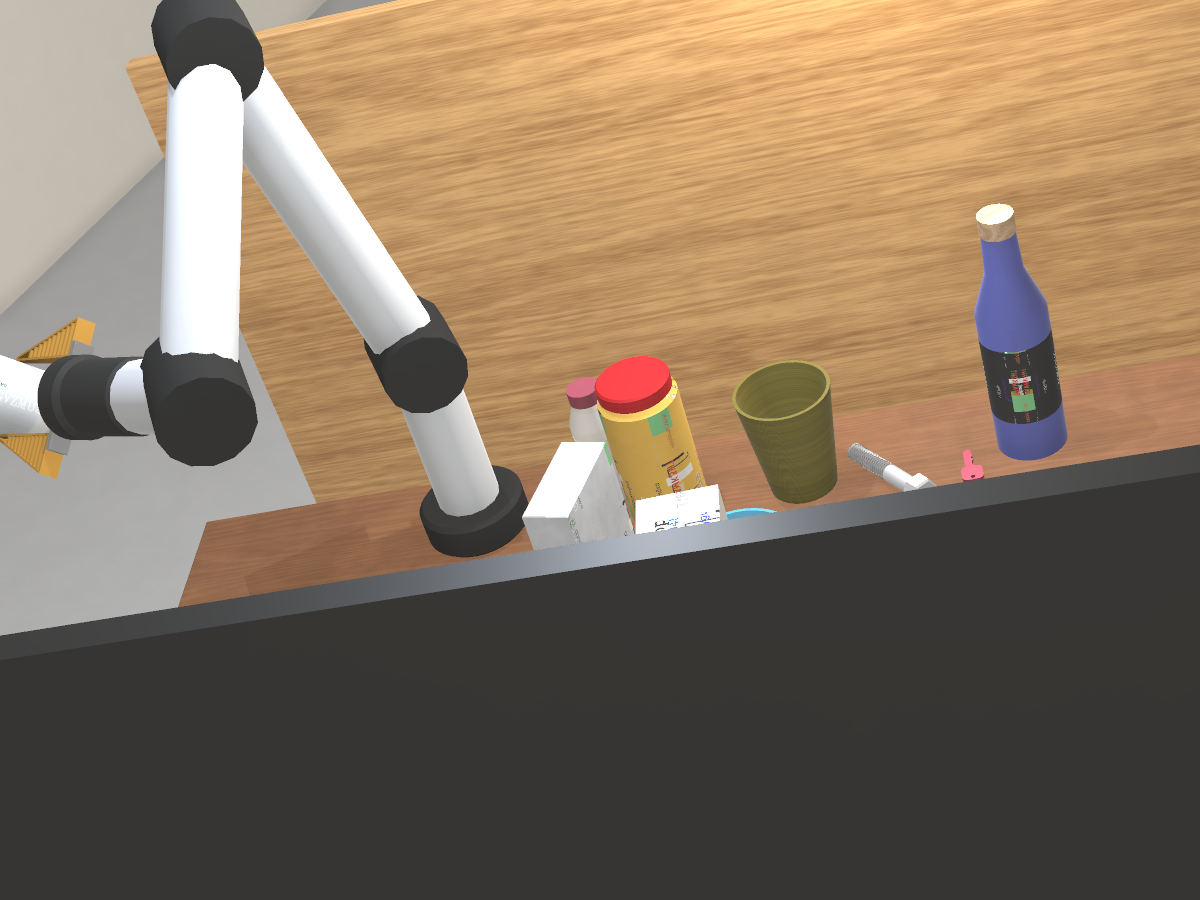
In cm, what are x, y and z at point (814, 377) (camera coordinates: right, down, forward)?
(18.5, -6.3, 176.3)

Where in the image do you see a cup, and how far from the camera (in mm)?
(794, 439), 1724 mm

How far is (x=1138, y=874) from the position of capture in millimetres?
1096

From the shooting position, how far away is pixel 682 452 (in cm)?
175.6

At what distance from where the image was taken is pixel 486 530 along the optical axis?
5.967ft

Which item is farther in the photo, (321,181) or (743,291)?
(743,291)

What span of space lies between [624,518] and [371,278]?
28.8 centimetres

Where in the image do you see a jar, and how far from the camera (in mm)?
(647,429), 1726 mm

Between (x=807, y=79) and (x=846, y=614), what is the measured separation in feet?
3.509

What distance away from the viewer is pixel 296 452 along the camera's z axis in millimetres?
2291

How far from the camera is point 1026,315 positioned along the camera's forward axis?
1.661 m

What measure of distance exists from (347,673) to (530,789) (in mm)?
122

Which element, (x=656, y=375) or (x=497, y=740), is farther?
(x=656, y=375)

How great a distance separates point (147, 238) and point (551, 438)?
2.162m

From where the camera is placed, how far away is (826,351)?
2.161 metres

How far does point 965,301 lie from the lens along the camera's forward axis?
2.112m

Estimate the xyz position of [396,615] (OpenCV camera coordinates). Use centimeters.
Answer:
(-10.1, 8.2, 101.5)

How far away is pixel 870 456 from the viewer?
5.815 feet

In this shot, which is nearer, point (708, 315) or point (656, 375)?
point (656, 375)
